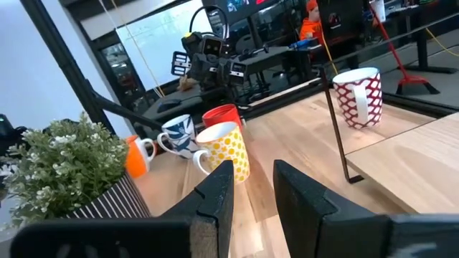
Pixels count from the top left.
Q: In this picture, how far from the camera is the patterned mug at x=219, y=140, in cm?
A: 40.8cm from the camera.
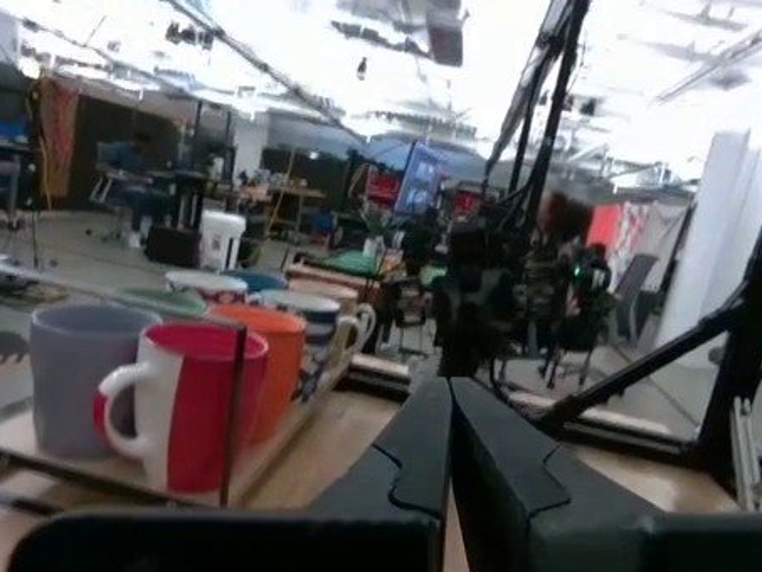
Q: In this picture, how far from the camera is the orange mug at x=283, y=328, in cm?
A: 47.4cm from the camera.
